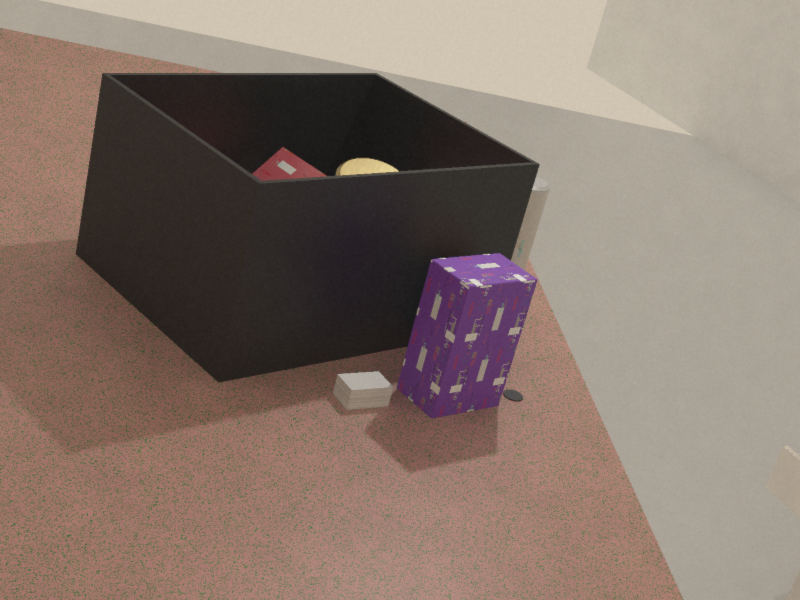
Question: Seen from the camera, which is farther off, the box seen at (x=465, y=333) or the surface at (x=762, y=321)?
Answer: The surface at (x=762, y=321).

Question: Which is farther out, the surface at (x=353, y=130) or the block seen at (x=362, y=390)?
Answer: The surface at (x=353, y=130).

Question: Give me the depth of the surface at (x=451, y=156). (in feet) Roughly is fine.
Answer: 5 ft.

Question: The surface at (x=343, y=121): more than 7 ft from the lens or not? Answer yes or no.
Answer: No.

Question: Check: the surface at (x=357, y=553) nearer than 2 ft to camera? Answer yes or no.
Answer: No.

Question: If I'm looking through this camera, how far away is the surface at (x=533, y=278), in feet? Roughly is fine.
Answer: 4 ft.

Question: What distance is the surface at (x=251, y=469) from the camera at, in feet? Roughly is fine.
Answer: 4 ft.

